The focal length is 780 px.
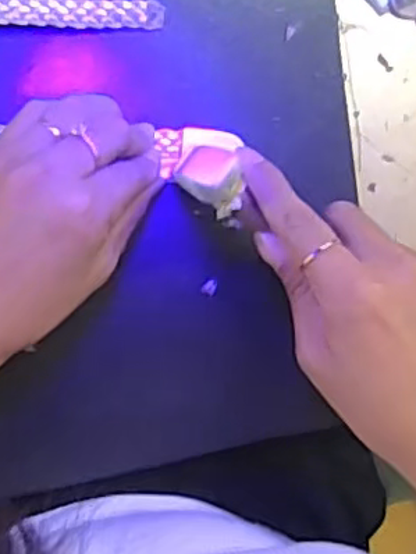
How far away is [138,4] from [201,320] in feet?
0.520

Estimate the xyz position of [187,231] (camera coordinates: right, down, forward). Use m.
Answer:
(-0.011, -0.023, 0.386)

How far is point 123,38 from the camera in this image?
37.1 centimetres

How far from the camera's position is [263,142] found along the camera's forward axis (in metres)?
0.387

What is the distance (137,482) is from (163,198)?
150mm

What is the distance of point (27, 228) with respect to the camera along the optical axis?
0.972ft

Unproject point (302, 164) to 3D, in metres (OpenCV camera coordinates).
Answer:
(0.047, -0.057, 0.389)

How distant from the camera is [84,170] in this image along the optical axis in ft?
1.012

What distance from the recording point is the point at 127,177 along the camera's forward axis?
331 millimetres

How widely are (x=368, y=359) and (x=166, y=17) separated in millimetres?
191

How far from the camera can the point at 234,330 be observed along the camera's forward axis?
0.392 metres

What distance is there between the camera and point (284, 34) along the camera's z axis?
15.25 inches

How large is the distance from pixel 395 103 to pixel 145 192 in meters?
0.161

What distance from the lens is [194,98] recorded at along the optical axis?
38.3 cm

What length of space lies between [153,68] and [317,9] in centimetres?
9.0

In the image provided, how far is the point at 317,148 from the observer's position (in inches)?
15.38

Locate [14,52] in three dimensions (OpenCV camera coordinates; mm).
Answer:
(-91, -107, 358)

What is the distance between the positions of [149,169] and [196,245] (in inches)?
1.93
